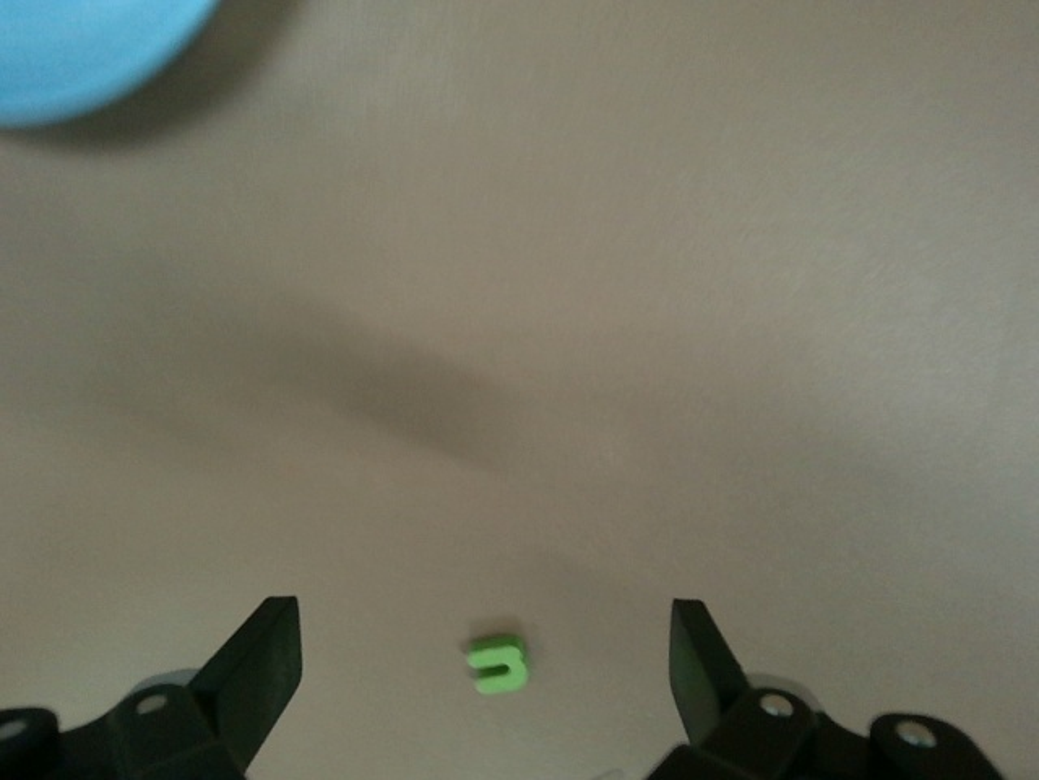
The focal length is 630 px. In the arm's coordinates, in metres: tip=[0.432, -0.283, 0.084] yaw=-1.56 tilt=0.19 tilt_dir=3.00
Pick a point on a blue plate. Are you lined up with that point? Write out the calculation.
Blue plate: pixel (73, 56)
Going straight down, the gripper lands at: (505, 487)
Gap right in the image ≈ -0.131 m
Gap up in the image ≈ 0.157 m
Image right, in the arm's axes = (cos(yaw), sin(yaw)) = (cos(-1.56), sin(-1.56)) = (0.011, -1.000)
Image up, in the arm's axes = (-sin(yaw), cos(yaw)) = (1.000, 0.011)
Move = gap right · image right + gap up · image up = -0.131 · (0.011, -1.000) + 0.157 · (1.000, 0.011) = (0.156, 0.133) m
New position = tip + move = (0.432, -0.283) + (0.156, 0.133) = (0.588, -0.150) m
Distance to move = √(0.156² + 0.133²) = 0.205 m
Lined up (within 0.02 m)? 0.205 ≥ 0.02, so no
